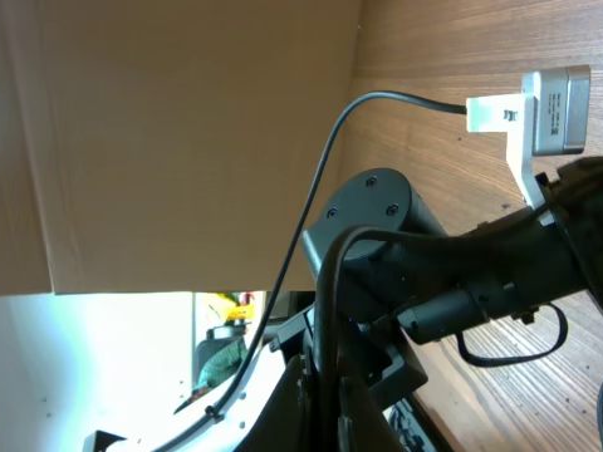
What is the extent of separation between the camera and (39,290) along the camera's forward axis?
34.19 inches

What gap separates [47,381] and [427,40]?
3210 millimetres

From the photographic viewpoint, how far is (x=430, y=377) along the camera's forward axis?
0.590m

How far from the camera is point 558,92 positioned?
18.5cm

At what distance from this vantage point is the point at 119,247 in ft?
2.826

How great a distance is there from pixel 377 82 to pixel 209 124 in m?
0.331

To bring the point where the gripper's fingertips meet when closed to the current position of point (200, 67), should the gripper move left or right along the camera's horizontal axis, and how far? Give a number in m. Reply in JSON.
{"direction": "left", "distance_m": 0.190}

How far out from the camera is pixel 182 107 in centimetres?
77.9

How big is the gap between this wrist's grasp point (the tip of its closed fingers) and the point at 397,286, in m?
0.127

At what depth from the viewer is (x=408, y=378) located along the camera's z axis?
0.239 m

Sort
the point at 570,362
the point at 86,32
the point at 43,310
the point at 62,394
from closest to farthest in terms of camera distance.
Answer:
the point at 570,362 → the point at 86,32 → the point at 43,310 → the point at 62,394

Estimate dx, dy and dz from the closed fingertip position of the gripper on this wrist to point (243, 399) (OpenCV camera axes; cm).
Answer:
(-4.6, 8.9, 19.8)

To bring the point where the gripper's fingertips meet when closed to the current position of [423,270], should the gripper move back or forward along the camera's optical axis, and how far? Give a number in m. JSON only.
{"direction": "forward", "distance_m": 0.112}

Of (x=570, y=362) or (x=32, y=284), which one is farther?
(x=32, y=284)

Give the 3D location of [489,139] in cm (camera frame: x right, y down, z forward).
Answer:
(22.4, -10.2, 47.1)

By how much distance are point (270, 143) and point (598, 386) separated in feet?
2.200

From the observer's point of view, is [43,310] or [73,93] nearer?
[73,93]

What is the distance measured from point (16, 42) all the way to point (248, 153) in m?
0.419

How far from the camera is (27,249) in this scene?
0.827 meters

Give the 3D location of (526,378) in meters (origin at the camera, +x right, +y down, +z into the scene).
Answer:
(0.243, 0.164, 0.423)

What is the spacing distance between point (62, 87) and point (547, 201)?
31.04 inches

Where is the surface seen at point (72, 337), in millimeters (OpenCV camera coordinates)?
(-1501, 731, 2748)

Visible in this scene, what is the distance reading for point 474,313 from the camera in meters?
0.226

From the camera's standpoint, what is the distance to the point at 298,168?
0.877 meters

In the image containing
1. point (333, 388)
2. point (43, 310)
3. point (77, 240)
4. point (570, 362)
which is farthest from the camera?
point (43, 310)

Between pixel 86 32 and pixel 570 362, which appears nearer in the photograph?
pixel 570 362

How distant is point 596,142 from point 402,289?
0.270 m
